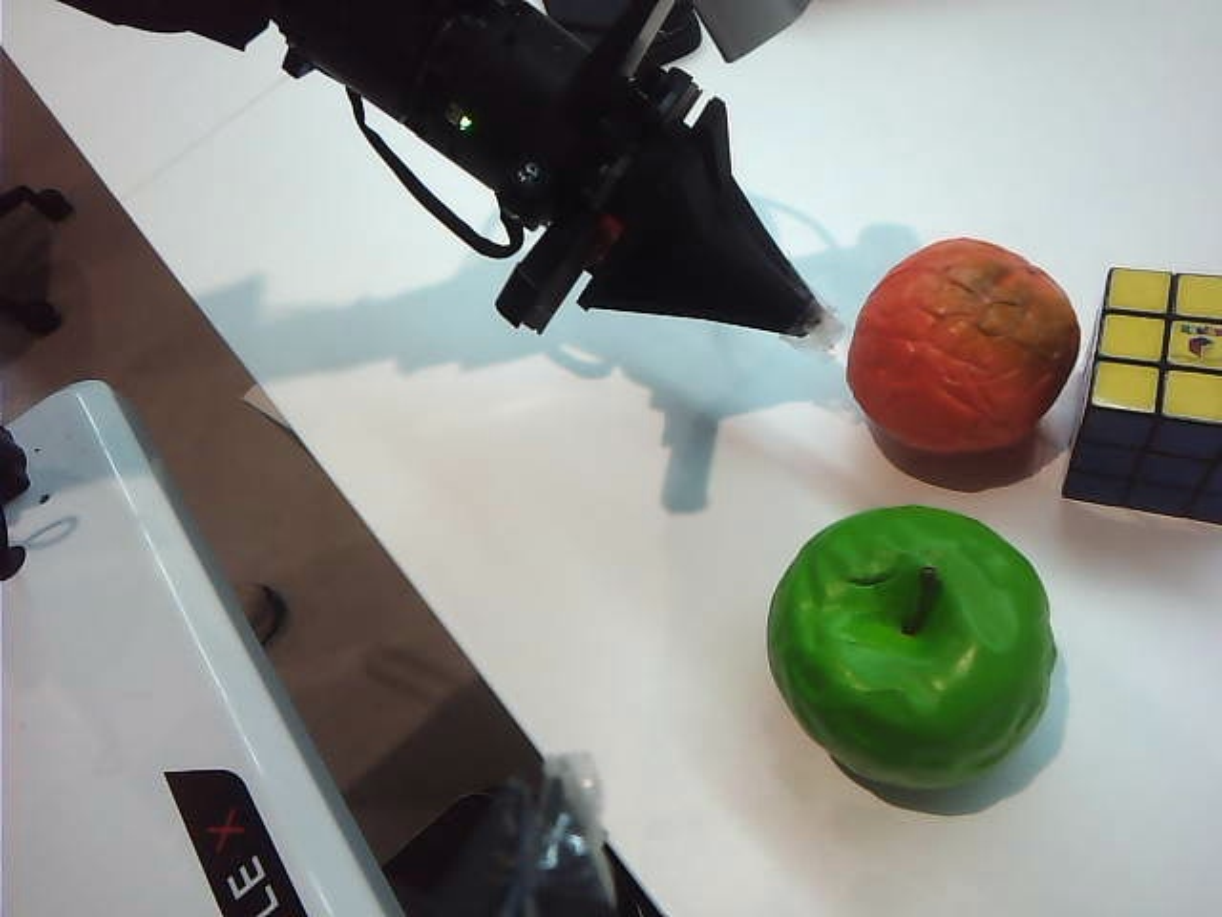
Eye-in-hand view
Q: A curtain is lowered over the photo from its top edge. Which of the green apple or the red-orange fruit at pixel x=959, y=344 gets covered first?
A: the red-orange fruit
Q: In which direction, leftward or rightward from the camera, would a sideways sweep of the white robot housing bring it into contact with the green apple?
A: rightward
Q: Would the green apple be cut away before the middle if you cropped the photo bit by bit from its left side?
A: no
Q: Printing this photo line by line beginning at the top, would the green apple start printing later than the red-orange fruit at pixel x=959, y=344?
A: yes
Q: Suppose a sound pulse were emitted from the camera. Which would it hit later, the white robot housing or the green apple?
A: the white robot housing
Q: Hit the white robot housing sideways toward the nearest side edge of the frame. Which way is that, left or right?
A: left
